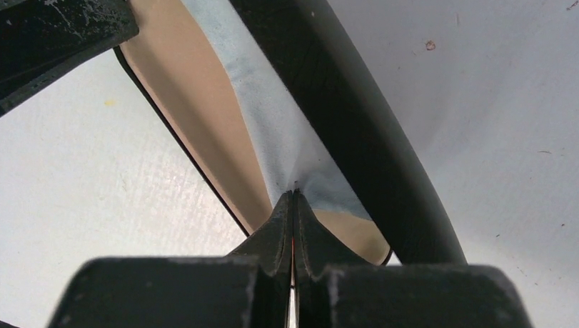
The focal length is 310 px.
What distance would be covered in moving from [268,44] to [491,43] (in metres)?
0.100

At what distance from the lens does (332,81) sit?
3.76 inches

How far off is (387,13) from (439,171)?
0.076m

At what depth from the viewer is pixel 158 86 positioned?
5.74 inches

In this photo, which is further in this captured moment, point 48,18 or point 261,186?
point 261,186

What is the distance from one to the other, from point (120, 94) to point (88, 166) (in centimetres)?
4.4

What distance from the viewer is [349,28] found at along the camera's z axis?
0.133m

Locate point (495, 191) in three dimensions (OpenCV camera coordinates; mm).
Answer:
(100, 13, 147)

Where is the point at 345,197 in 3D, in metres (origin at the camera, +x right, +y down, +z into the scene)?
(0.026, 0.016, 0.143)

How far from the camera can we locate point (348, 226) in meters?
0.150

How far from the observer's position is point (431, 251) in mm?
109

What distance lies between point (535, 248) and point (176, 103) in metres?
0.193

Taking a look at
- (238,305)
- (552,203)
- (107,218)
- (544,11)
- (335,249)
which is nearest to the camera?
(238,305)

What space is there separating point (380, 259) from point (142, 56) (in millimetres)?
151

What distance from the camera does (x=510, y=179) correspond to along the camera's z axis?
0.473ft

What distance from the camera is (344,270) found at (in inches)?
1.27

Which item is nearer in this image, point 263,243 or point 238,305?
point 238,305

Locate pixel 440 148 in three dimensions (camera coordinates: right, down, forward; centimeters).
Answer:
(7.2, -0.7, 14.3)

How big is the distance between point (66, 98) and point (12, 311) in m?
0.149

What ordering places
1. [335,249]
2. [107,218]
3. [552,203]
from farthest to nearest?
1. [107,218]
2. [552,203]
3. [335,249]

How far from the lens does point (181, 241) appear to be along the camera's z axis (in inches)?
6.74

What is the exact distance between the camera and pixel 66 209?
17.2 cm
